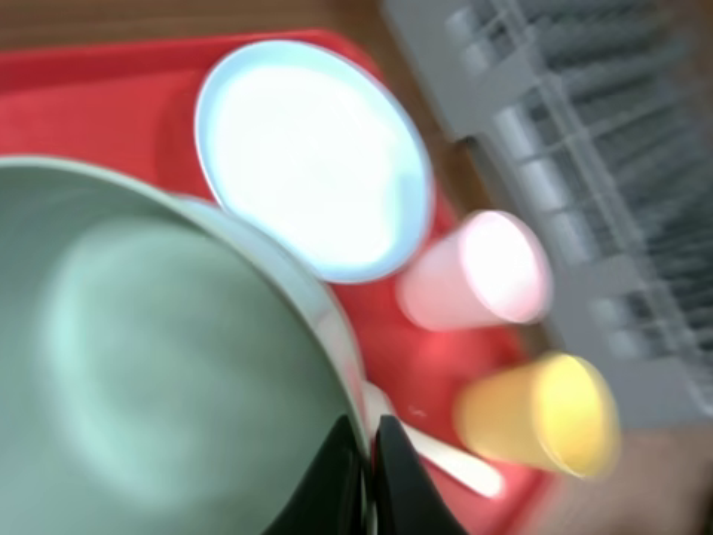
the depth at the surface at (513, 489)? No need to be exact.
359 millimeters
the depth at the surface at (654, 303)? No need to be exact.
371 millimeters
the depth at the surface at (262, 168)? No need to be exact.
319 millimeters
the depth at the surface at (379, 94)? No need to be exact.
384 millimeters
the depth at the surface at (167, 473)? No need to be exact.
132 millimeters
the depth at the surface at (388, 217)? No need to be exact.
366 millimeters
